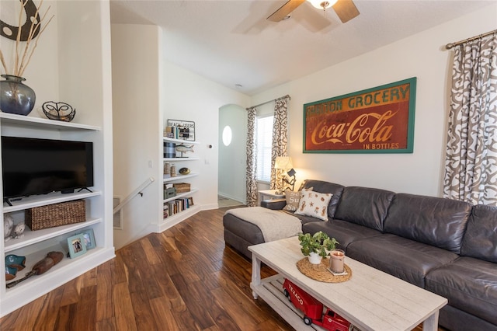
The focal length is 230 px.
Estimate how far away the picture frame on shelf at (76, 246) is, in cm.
244.1
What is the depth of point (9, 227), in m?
1.947
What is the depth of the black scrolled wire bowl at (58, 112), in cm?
246.1
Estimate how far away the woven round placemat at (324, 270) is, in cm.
162.6
